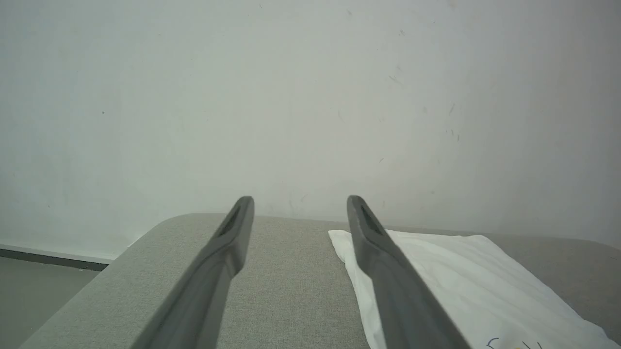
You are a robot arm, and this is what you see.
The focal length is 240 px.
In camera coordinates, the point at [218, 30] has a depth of five hundred thirty-seven millimetres.
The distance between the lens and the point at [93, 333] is two hundred sixty-five millimetres.
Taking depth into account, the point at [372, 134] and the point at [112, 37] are six hundred eighty-five millimetres apart.
